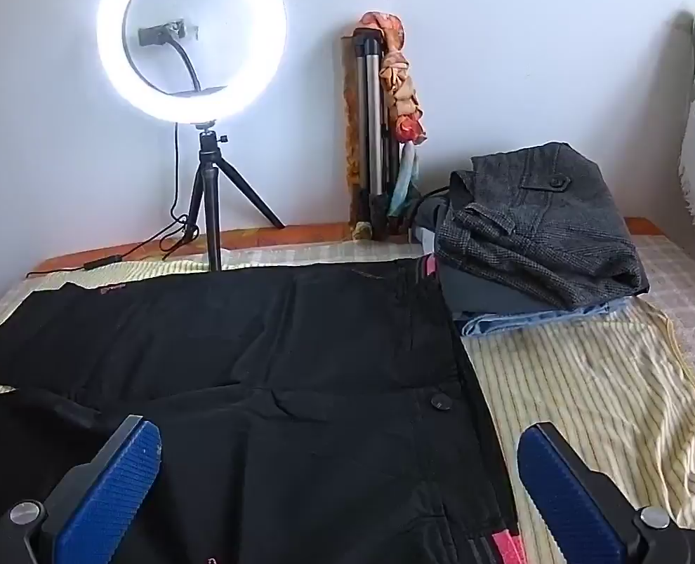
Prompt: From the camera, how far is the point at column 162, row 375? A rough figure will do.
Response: 16 inches.

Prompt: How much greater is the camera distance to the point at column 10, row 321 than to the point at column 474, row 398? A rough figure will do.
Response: 7 inches.

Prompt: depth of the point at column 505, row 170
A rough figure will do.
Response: 21 inches.

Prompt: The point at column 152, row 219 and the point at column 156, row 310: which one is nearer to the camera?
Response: The point at column 156, row 310.

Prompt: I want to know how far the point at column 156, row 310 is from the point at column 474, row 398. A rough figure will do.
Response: 15 inches.

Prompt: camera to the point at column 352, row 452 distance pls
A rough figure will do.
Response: 12 inches.

